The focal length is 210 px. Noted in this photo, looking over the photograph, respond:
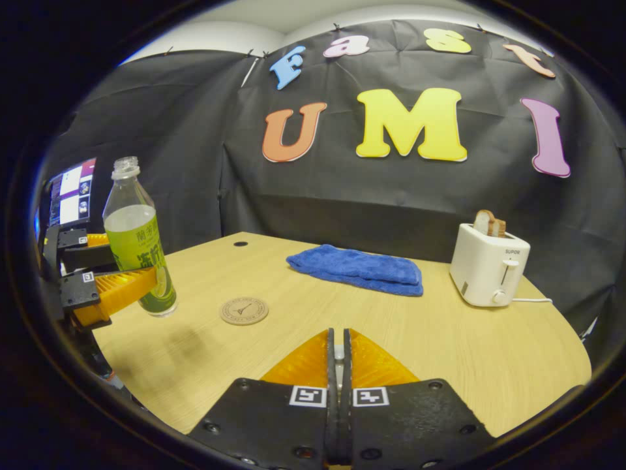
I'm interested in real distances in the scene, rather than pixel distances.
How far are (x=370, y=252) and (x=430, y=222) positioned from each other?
23.7cm

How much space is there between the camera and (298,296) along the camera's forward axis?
1.361 feet

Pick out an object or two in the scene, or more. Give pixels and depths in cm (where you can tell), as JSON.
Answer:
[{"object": "wooden table", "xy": [445, 352], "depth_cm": 21.2}, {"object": "lit monitor", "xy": [71, 192]}, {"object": "white toaster", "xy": [488, 271], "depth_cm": 28.3}, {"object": "round cork coaster", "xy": [244, 311], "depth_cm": 34.3}, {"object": "folded blue towel", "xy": [357, 269], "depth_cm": 50.2}]

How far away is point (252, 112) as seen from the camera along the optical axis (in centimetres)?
84.5

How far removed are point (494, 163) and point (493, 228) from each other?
24.1 cm

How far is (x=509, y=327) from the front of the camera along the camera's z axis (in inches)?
8.34

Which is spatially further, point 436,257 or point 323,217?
point 323,217

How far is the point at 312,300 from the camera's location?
399 millimetres

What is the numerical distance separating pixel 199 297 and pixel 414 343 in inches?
16.78

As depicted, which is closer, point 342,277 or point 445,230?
point 342,277

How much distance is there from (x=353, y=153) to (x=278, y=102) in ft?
1.75

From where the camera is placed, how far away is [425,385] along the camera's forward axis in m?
0.06

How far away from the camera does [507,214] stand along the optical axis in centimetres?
38.7

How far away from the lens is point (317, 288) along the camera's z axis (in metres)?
0.45

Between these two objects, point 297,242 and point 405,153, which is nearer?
point 405,153

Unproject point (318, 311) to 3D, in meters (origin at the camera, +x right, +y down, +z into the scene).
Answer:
(0.007, 0.160, 0.362)

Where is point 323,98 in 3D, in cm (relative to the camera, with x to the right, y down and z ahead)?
(1.5, -63.4, 67.2)

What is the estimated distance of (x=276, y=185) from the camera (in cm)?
82.9
